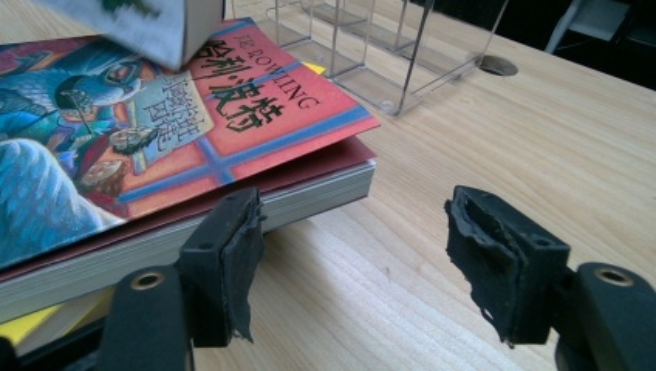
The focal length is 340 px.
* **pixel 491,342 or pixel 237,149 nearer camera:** pixel 237,149
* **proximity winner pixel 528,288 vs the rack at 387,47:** pixel 528,288
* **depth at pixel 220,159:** 11.5 cm
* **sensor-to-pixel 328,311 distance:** 16.9 cm
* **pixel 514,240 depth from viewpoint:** 7.3 cm
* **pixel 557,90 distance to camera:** 34.0 cm
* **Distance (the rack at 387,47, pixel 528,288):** 35.8 cm
